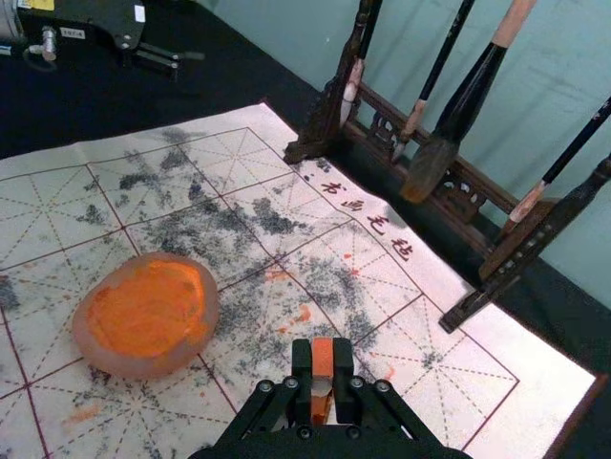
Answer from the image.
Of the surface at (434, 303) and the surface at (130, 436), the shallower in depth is the surface at (130, 436).
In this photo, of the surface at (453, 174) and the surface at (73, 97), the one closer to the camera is the surface at (453, 174).
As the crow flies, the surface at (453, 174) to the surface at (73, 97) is 44.8 cm.
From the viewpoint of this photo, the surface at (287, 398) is 13.8 cm away.
